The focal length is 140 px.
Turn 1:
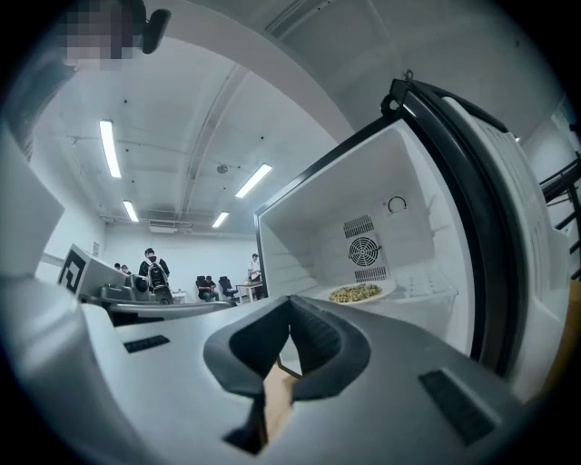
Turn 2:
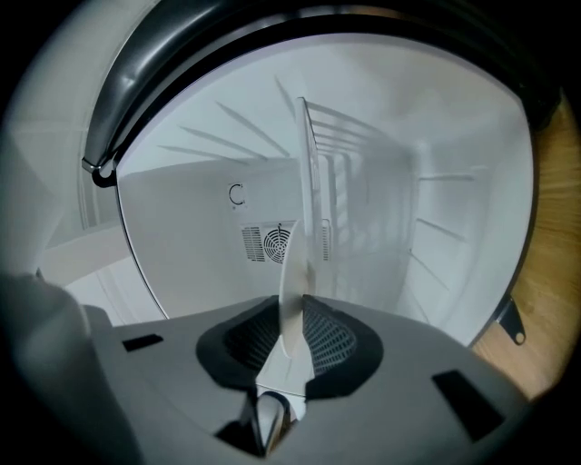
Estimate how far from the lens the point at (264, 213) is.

0.281 metres

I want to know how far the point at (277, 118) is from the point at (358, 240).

0.239 metres

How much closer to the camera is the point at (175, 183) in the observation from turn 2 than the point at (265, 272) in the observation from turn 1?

0.158 metres

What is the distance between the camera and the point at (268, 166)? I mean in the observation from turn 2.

0.243 metres

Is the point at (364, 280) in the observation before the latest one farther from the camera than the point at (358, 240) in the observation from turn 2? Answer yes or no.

Yes

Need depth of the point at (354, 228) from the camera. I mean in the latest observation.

0.246 metres

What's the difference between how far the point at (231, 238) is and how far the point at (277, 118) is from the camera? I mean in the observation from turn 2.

0.221 metres

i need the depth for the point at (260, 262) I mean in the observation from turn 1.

0.352 metres

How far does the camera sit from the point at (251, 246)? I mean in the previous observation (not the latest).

5.435 metres

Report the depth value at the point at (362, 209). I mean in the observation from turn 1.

0.356 metres

